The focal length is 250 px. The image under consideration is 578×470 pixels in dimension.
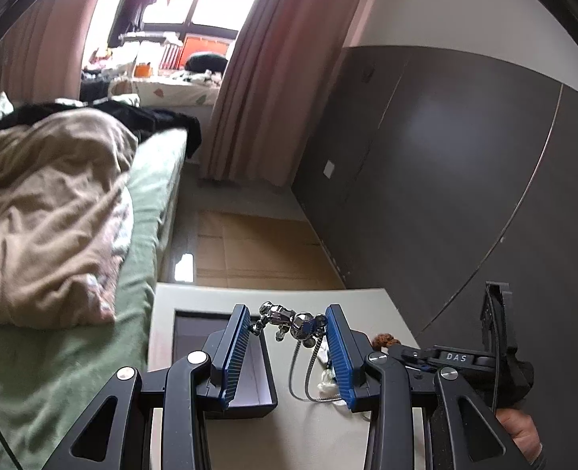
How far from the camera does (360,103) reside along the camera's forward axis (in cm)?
113.3

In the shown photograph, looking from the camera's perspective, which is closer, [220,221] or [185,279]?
[185,279]

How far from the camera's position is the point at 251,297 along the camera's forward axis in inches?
14.53

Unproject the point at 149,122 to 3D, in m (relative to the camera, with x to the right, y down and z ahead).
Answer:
(-0.582, -0.480, 0.832)

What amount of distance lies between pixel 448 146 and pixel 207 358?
2.970 ft

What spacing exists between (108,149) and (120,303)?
36.2 centimetres

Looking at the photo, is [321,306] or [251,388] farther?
[321,306]

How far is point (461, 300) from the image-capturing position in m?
0.59

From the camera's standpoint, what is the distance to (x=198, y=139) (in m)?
1.16

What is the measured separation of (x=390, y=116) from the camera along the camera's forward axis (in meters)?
0.94

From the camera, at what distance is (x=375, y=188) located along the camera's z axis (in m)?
1.02

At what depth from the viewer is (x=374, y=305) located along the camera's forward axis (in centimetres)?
43.4

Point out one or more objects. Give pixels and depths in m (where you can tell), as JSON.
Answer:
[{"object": "floor", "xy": [259, 249], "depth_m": 1.182}, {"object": "silver charm necklace", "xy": [297, 323]}, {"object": "green sheet", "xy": [140, 225], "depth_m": 0.427}, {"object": "dark wall panel", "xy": [443, 169], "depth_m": 0.699}, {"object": "white table", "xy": [304, 441], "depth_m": 0.206}, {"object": "black jewelry box", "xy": [243, 369]}]

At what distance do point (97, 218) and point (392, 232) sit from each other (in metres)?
0.94

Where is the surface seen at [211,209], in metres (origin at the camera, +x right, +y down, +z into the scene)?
(-0.432, -0.143, 1.324)

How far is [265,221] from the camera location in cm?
139.9

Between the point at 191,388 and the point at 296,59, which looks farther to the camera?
the point at 296,59

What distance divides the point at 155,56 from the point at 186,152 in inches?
51.33
